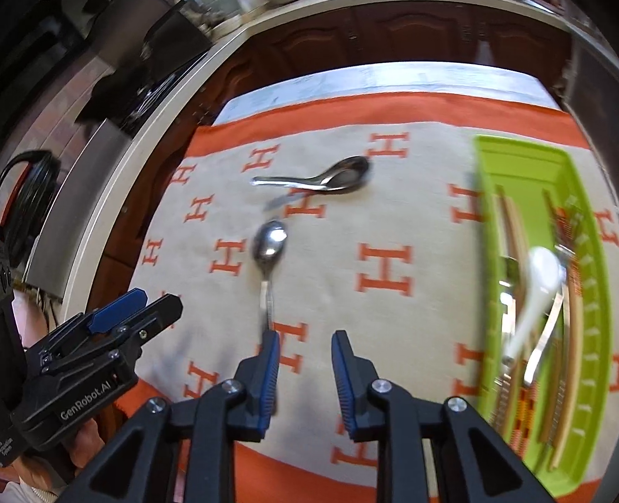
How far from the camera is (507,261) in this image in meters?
0.153

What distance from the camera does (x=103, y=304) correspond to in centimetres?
35.0

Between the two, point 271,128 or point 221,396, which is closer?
point 221,396

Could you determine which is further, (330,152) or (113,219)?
(113,219)

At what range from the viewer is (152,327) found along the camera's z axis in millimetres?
125

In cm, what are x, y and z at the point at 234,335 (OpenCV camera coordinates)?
(-7.5, 8.3, 23.6)

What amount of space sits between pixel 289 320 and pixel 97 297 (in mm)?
387

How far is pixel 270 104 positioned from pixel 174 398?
49.2cm

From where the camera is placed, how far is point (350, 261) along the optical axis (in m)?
0.224

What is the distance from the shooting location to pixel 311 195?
0.897 feet

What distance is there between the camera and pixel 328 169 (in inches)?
10.72

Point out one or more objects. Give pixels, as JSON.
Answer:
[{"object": "ladle spoon", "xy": [537, 293]}, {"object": "tray", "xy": [595, 251]}]

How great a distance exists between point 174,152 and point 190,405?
55.6cm

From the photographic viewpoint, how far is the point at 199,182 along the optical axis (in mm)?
377

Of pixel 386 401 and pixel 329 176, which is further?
pixel 329 176

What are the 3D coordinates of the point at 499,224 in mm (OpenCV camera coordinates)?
(170, -28, 180)

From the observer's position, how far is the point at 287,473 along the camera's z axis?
0.157m

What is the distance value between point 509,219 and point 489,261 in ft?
0.174
